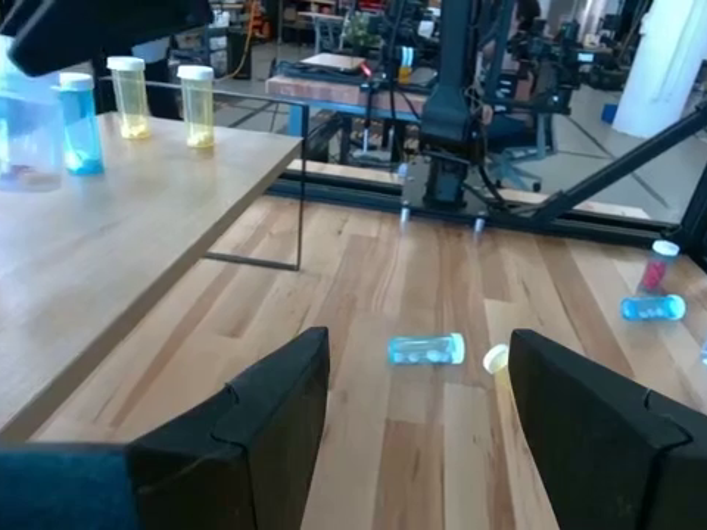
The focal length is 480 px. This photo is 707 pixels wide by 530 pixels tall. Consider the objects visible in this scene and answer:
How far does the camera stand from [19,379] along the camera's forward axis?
0.167 metres

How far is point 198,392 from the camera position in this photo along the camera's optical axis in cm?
36.4

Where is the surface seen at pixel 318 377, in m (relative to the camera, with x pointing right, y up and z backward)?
(-0.006, -0.021, -0.091)

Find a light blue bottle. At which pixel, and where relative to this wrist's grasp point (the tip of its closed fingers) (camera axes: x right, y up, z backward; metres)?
[424, 349], offset (0.045, -0.054, -0.302)

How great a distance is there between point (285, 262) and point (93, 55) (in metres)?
0.340

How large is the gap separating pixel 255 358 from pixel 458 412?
0.171 m

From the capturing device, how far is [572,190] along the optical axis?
650 mm

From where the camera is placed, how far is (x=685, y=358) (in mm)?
443

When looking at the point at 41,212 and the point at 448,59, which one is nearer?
the point at 41,212

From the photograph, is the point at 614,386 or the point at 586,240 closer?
the point at 614,386

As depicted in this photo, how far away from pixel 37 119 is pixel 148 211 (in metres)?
0.083

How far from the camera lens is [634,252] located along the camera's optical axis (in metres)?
0.650

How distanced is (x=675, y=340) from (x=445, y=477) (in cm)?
31.9

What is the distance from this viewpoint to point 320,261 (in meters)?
0.557

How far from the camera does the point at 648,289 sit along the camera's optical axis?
0.548m

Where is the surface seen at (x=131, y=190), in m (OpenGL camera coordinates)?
(-0.144, 0.048, -0.321)

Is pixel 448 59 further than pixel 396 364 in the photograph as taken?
Yes

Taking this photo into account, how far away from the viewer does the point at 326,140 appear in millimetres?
2544
